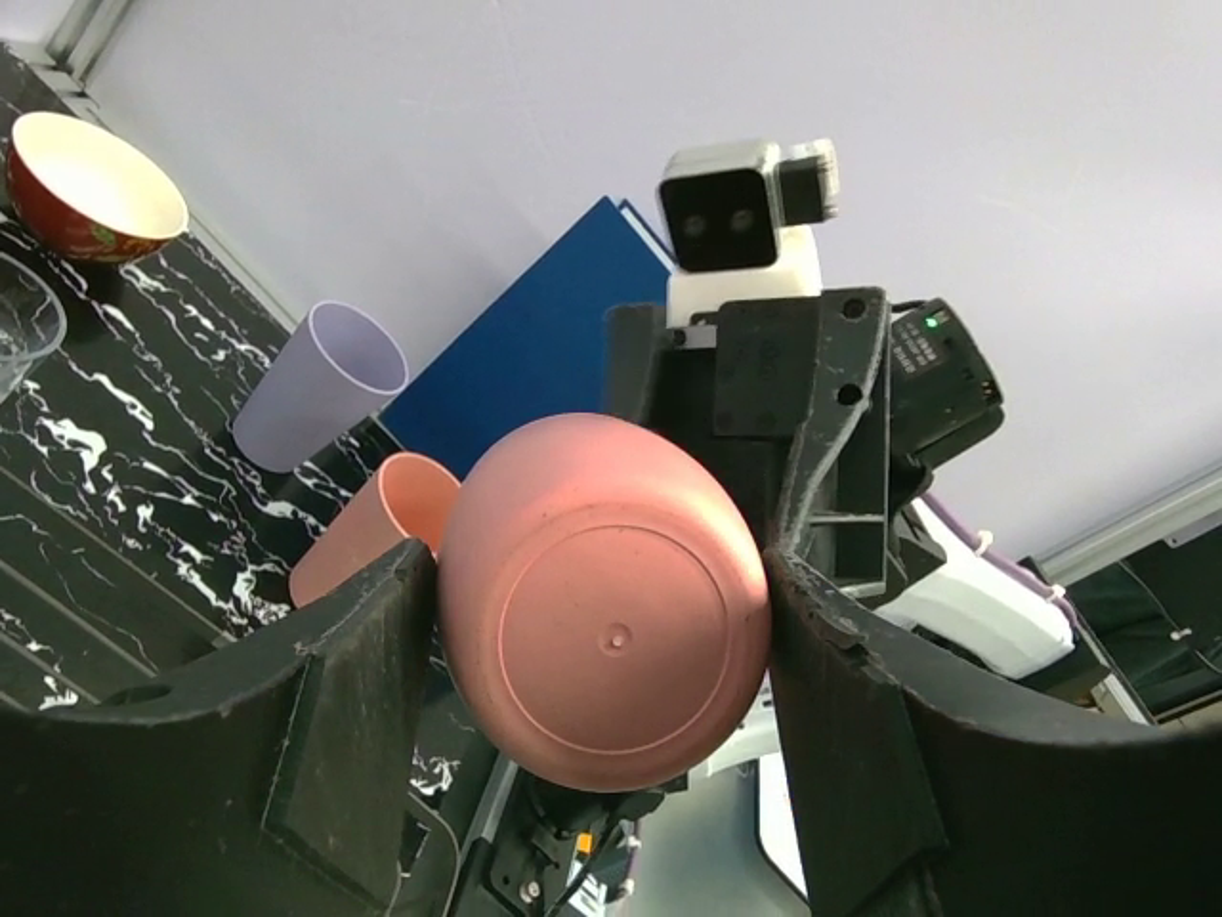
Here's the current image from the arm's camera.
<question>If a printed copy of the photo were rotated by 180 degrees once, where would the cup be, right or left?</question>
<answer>right</answer>
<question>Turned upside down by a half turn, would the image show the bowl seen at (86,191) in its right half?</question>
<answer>yes</answer>
